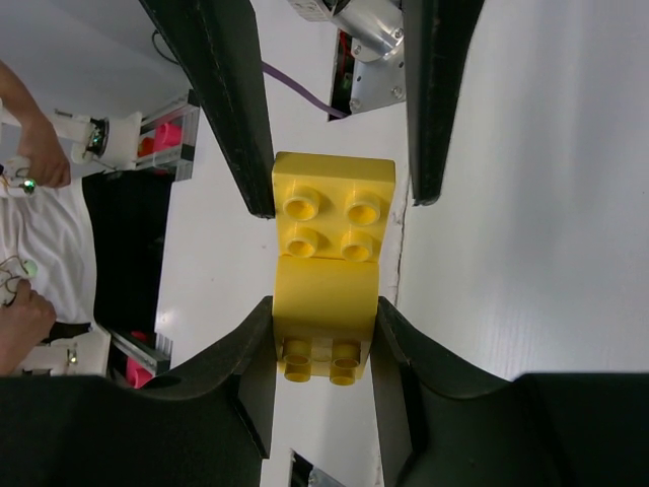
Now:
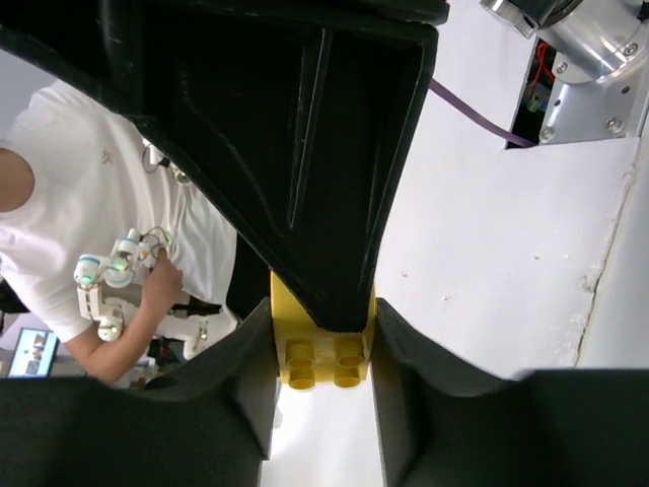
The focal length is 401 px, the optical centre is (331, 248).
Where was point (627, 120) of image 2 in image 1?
[404, 87]
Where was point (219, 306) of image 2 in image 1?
[88, 325]
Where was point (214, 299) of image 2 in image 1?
[80, 318]
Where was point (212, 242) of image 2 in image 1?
[66, 257]
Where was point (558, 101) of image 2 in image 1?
[359, 77]
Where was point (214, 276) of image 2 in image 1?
[75, 293]
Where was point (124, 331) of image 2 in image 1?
out of view
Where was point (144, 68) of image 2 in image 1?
moved
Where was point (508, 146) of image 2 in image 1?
[330, 118]
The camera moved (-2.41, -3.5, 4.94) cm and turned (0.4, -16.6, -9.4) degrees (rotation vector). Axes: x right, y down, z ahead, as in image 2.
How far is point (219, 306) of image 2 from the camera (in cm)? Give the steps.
In image 1: (88, 325)
Lens distortion: small
Corrected for the turn = (88, 325) rotated by (-0.4, 16.6, 9.4) degrees = (218, 291)
Shift in y = 291 − 306 = -15 px
Pixels from centre = 291 − 248 = 43 px
Depth = (focal length × move down − pixels from centre × move ahead) / shift = (401 × (-3.5) − 43 × 4.94) / (-15) = (-1403.5 − 212.42) / (-15) = -1615.92 / (-15) = 107.7 cm
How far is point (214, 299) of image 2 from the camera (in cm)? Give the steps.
In image 1: (80, 318)
Lens distortion: small
Corrected for the turn = (80, 318) rotated by (-0.4, 16.6, 9.4) degrees = (213, 284)
Shift in y = 284 − 299 = -15 px
Pixels from centre = 284 − 248 = 36 px
Depth = (focal length × move down − pixels from centre × move ahead) / shift = (401 × (-3.5) − 36 × 4.94) / (-15) = (-1403.5 − 177.84) / (-15) = -1581.34 / (-15) = 105.4 cm
